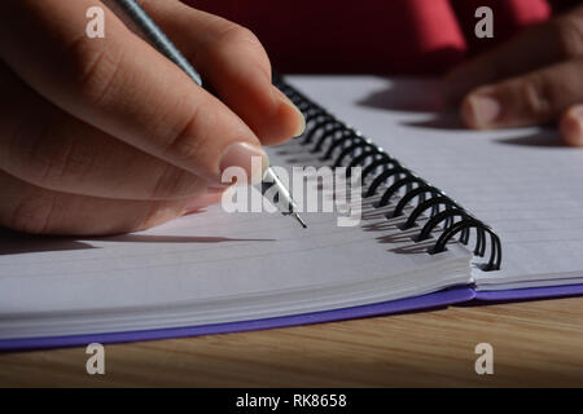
The metal spiral coil: how wide, in mm? A rough figure will do. Answer in JSON.
Answer:
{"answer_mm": 16}
How much distance separates the camera from the metal spiral coil, in mm? A rough figure will do. Answer in JSON.
Answer:
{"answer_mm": 339}
